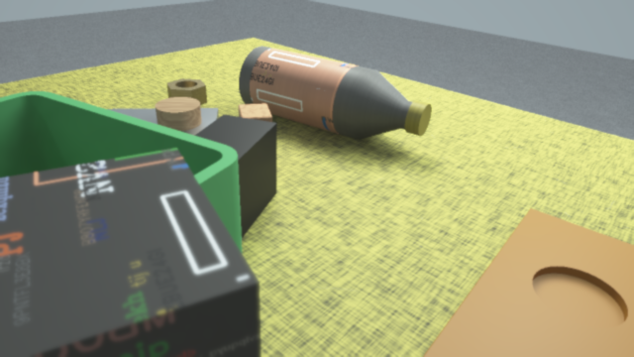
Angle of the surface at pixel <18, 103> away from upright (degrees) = 1
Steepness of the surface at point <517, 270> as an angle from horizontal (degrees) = 0
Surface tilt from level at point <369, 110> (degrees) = 78
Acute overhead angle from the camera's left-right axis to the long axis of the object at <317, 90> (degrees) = 33
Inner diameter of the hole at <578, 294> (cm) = 4.8
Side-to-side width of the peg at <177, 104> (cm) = 4.0
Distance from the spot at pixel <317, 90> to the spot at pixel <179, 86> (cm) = 18.4
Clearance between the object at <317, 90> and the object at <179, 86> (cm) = 5.5
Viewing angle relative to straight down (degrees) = 61
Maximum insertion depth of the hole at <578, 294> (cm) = 0.6
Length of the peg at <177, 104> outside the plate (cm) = 1.8
